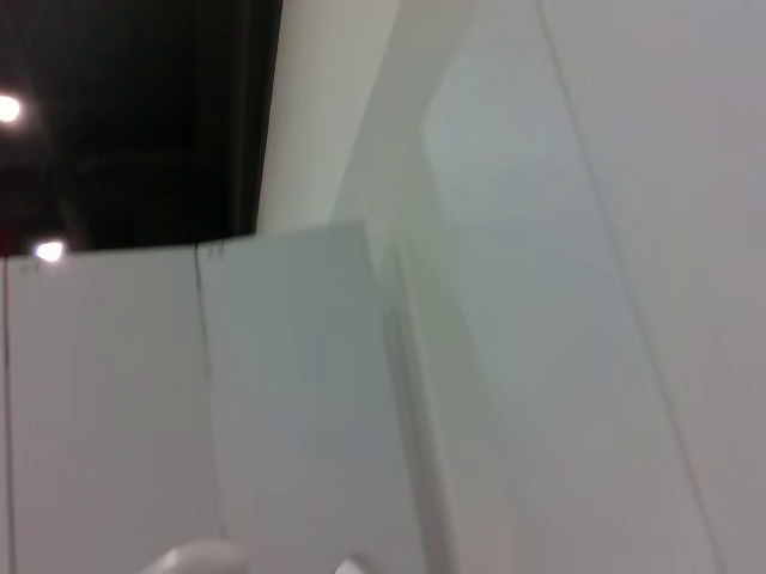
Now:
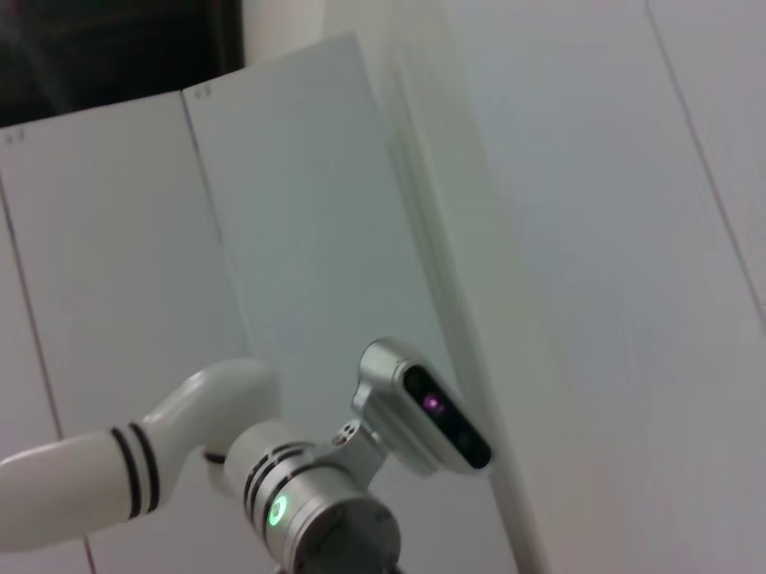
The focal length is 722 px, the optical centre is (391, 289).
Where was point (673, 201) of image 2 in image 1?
[635, 442]
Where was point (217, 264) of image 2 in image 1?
[197, 418]
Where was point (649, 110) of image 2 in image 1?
[618, 357]
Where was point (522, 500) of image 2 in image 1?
out of view
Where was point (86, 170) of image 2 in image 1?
[90, 310]
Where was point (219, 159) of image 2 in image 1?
[219, 317]
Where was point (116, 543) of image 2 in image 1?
out of view
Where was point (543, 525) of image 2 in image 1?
out of view
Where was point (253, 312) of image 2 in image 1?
[223, 471]
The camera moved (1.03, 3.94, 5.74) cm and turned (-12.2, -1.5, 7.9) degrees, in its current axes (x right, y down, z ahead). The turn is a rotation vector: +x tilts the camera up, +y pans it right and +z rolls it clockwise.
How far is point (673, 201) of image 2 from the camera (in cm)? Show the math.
In image 1: (635, 442)
Lens distortion: small
With the camera's turn undone = (635, 442) rotated by (12.2, 1.5, -7.9) degrees = (660, 251)
Parallax in y = 251 - 201 = 50 px
Pixels from centre = 251 - 289 = -38 px
Depth = (focal length * move down - pixels from centre * move ahead) / parallax = (722 * 3.94 - (-38) * 5.74) / 50 = (2844.68 - (-218.12)) / 50 = 3062.8 / 50 = 61.3 cm
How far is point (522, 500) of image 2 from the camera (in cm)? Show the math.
In image 1: out of view, so can't triangulate
Depth by eye ≈ 124.1 cm
